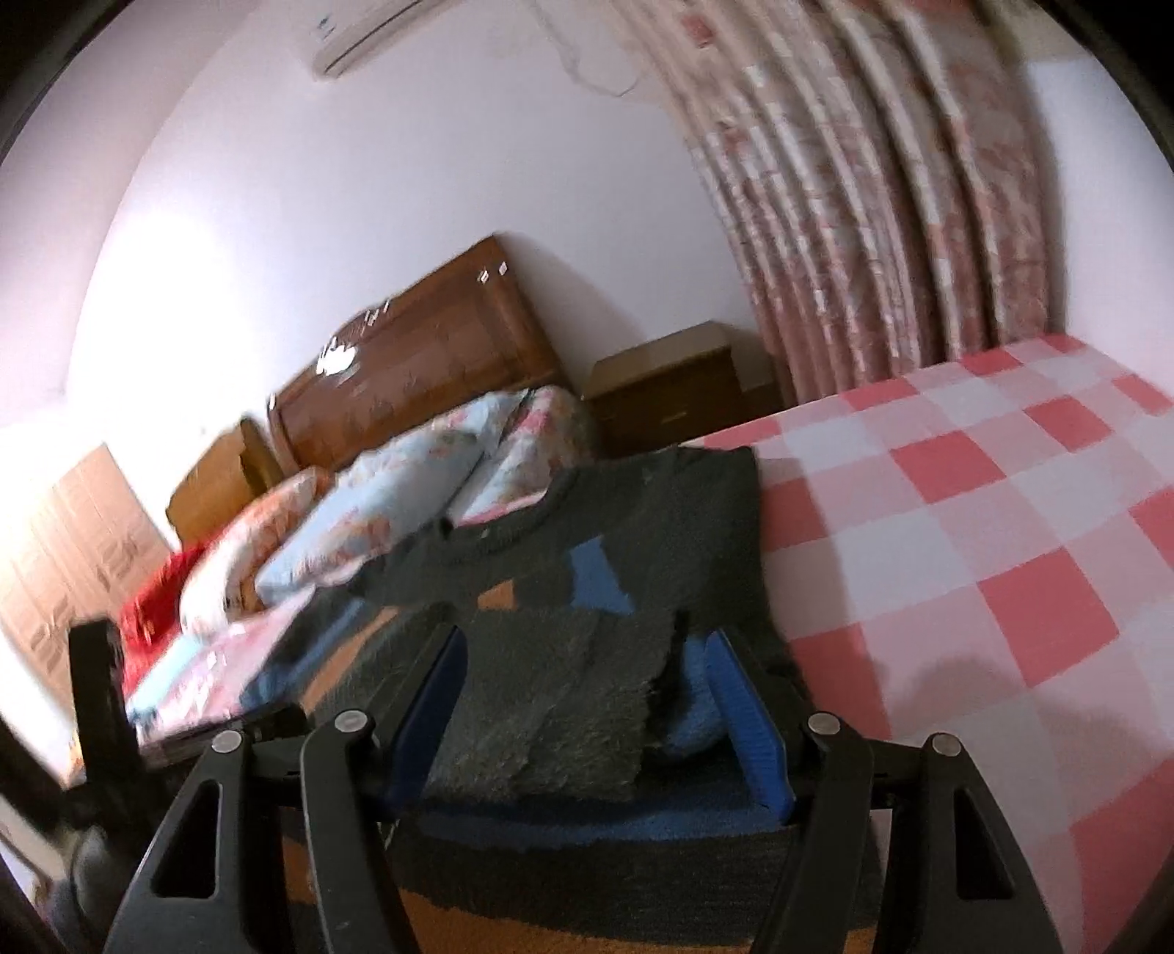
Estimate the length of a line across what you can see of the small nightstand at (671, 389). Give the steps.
Actual size ≈ 44.0 cm
Endpoints: (594, 414), (734, 369)
Size in the image = √((734 - 594)² + (414 - 369)²) = 147 px
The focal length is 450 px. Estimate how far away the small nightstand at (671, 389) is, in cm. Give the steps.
Depth = focal length × actual size / size in the image = 450 × 44.0 / 147 = 134.7 cm
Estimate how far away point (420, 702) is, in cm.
7.9
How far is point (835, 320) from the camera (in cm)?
66.8
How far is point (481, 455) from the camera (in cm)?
119.3
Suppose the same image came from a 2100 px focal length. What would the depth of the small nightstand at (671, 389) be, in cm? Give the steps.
Depth = focal length × actual size / size in the image = 2100 × 44.0 / 147 = 628.6 cm
